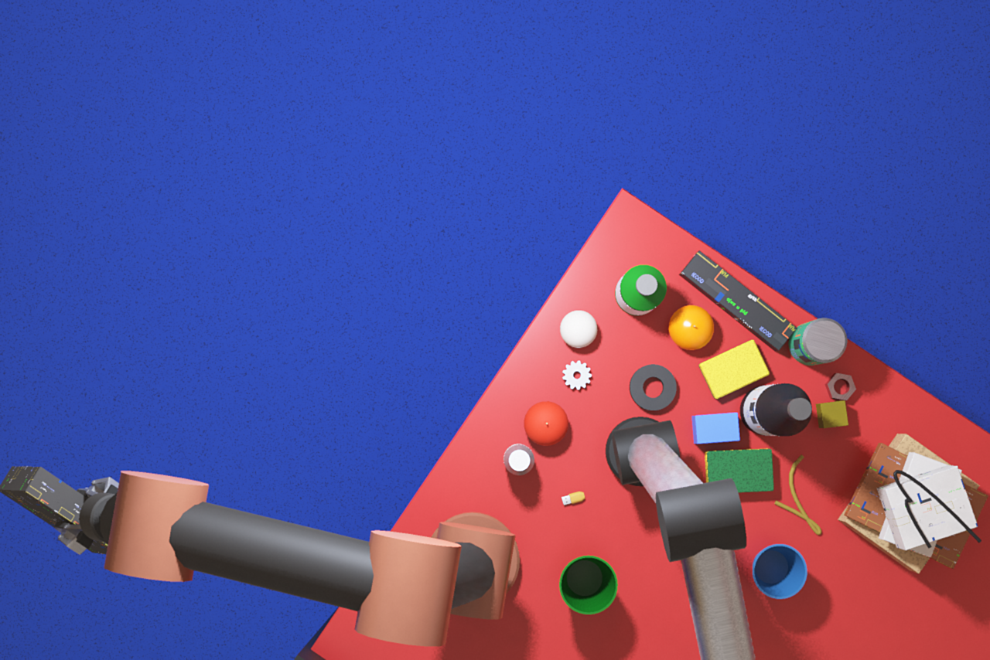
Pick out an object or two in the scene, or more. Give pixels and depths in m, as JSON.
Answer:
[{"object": "cup", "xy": [588, 584], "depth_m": 2.506}, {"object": "box", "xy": [738, 301], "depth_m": 2.495}]

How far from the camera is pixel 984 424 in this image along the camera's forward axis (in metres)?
3.183

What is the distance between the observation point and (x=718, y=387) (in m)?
2.501

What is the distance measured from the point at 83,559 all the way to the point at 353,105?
1026 millimetres

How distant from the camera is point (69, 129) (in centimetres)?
321.7

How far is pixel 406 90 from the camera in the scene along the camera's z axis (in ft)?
10.565

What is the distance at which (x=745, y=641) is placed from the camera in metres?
1.867

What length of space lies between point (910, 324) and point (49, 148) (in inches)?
67.62

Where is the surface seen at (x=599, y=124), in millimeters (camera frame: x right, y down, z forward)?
(205, -402, 3216)

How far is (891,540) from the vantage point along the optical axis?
2.402 metres

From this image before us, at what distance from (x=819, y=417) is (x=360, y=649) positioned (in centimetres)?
78.5

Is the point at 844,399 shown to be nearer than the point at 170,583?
Yes

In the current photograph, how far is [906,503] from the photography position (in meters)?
2.344

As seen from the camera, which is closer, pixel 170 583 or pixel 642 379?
pixel 642 379

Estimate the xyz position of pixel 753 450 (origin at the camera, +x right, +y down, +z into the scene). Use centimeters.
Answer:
(39.3, 18.4, 249.1)

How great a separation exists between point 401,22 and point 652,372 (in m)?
1.071

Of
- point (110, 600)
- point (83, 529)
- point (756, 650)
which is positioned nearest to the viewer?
point (83, 529)

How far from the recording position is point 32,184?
3.210 m
